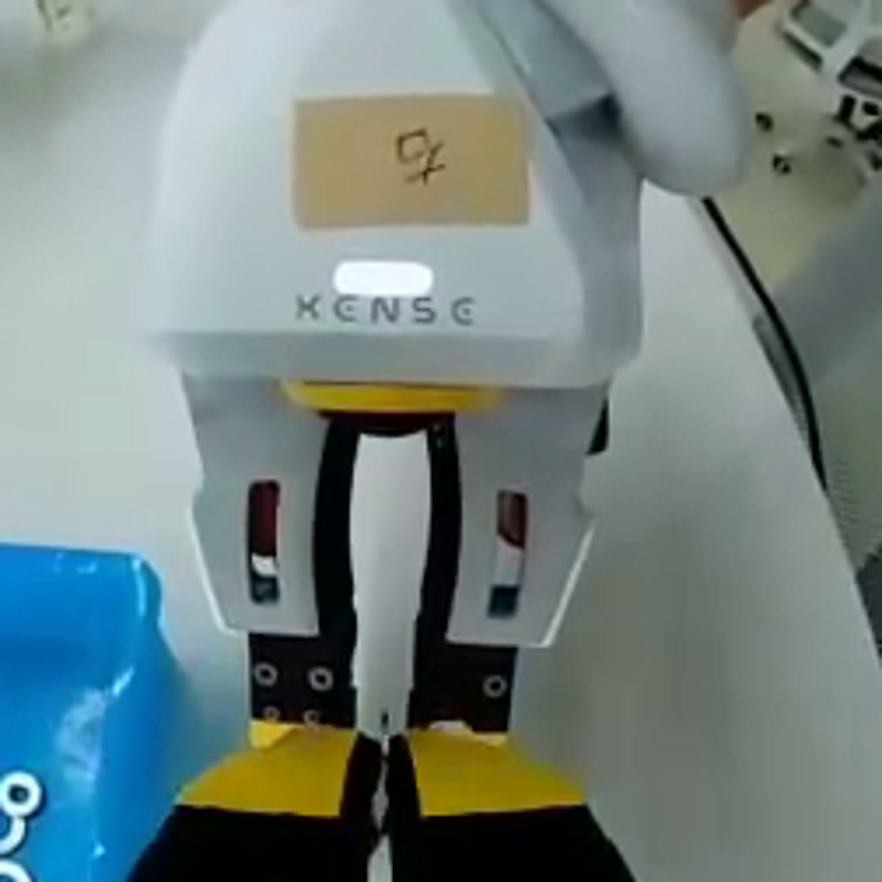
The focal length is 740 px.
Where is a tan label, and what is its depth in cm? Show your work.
Location: (435, 159)
Edges: (294, 163), (525, 159)
Apparent size = sqrt((525 - 294)^2 + (163 - 159)^2) = 231 px
Real size ≈ 2.5 cm
Depth = focal length * real size / apparent size = 740 * 2.5 / 231 = 8.0 cm
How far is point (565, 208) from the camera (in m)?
0.08
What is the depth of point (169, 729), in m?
0.21
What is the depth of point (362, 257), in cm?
7.7
